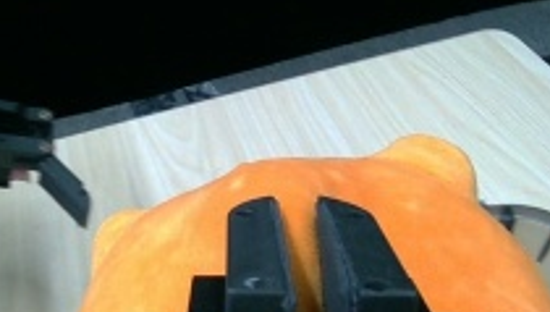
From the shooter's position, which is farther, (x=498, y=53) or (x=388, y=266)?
(x=498, y=53)

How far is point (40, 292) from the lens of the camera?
0.400 metres

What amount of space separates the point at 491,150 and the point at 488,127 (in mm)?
30

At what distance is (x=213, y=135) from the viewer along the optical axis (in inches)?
20.34

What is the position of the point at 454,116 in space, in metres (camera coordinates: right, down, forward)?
(0.159, -0.034, 0.524)

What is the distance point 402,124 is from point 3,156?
338 mm

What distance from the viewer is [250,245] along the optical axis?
0.281ft

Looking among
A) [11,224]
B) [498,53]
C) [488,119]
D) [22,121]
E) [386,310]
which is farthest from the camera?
[498,53]

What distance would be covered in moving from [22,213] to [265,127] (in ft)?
0.734

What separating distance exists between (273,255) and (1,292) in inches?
15.22

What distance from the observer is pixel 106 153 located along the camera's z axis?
1.654ft

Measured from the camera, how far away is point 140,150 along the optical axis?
50.5 cm

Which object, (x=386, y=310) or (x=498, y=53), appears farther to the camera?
(x=498, y=53)

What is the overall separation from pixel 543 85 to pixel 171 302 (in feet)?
1.768

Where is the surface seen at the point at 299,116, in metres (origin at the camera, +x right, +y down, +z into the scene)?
(0.022, -0.035, 0.530)

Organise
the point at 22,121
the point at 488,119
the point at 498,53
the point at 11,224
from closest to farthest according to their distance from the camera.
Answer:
the point at 22,121 → the point at 11,224 → the point at 488,119 → the point at 498,53

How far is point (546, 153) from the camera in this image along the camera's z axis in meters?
0.489

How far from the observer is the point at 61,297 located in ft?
1.302

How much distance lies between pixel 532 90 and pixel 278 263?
20.78 inches

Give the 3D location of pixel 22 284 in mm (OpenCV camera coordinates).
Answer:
(-189, 96, 405)

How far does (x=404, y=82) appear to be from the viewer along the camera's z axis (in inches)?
22.09

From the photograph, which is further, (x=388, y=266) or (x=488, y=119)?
(x=488, y=119)

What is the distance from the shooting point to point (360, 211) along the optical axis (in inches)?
3.87
